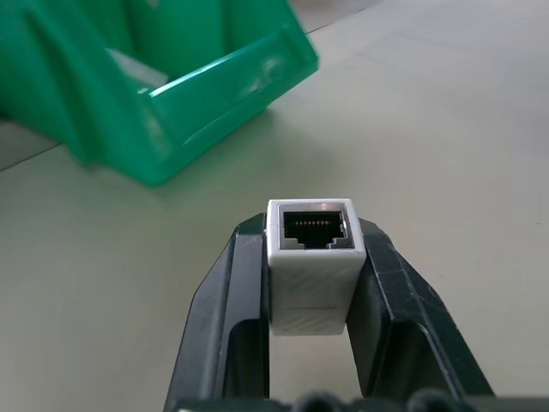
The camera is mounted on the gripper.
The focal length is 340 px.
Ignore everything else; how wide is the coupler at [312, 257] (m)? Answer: Maybe 0.020 m.
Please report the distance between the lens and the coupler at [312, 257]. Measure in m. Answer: Its depth is about 0.068 m.
